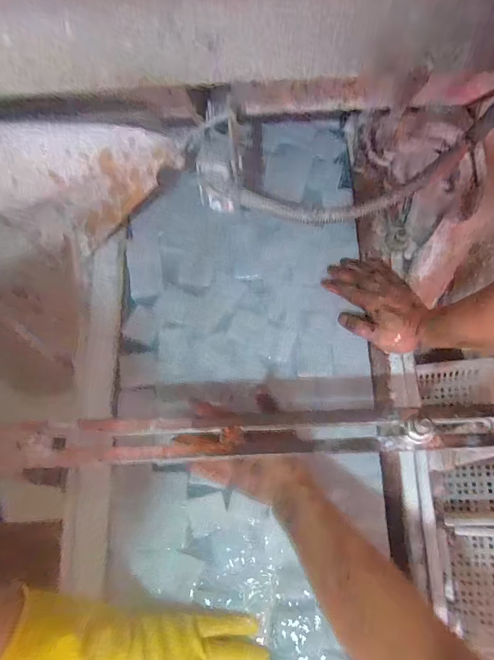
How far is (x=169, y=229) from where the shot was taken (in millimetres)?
628

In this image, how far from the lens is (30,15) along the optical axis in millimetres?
409

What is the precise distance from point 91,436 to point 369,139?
548 millimetres

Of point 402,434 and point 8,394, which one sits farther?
point 8,394

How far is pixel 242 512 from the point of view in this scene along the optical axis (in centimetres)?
43.4

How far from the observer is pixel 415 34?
0.388m

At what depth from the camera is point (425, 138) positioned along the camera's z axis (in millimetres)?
570

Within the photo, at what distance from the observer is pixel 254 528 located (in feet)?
1.390

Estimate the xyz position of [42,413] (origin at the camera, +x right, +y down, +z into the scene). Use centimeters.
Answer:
(-68.0, 32.4, 130.6)

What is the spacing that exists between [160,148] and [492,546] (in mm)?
1075

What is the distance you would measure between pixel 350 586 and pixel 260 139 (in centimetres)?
66.0

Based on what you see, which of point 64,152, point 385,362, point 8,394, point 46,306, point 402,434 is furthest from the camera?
point 8,394

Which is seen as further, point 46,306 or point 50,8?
point 46,306

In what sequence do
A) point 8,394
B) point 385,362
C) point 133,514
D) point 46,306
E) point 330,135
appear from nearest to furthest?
1. point 133,514
2. point 385,362
3. point 330,135
4. point 46,306
5. point 8,394

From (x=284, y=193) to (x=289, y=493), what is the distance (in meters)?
0.541

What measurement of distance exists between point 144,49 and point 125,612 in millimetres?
558

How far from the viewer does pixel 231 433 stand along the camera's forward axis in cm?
37.1

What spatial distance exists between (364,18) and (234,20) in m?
0.111

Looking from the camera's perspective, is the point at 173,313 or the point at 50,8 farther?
the point at 173,313

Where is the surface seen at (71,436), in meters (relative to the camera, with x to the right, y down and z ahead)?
(-0.176, 0.119, 0.383)

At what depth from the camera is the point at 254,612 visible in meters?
0.370

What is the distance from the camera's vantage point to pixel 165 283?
0.601 metres

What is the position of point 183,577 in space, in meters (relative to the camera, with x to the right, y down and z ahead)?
(-0.081, 0.315, 0.403)
